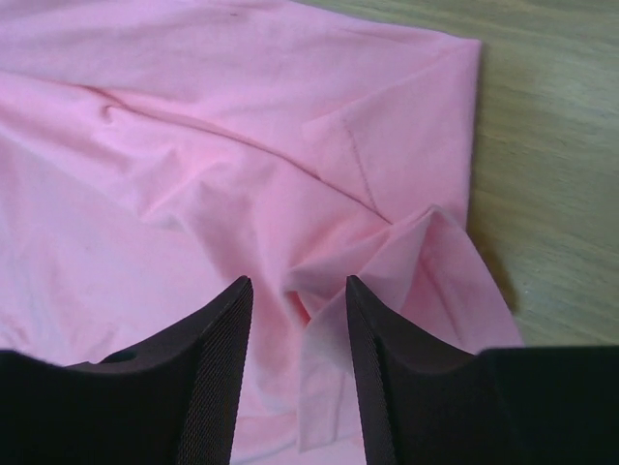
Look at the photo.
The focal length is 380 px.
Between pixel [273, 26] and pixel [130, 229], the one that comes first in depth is pixel [273, 26].
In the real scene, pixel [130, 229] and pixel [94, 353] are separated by 12.0 cm, point to point.
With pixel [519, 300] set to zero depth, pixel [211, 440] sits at -8.2 cm.
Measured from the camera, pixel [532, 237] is 16.6 cm away.
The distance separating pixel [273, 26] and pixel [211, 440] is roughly 17.8 cm.
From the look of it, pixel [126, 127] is 22.4 cm from the camera.
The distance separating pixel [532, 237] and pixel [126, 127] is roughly 22.3 cm.
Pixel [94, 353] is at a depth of 30.3 cm.
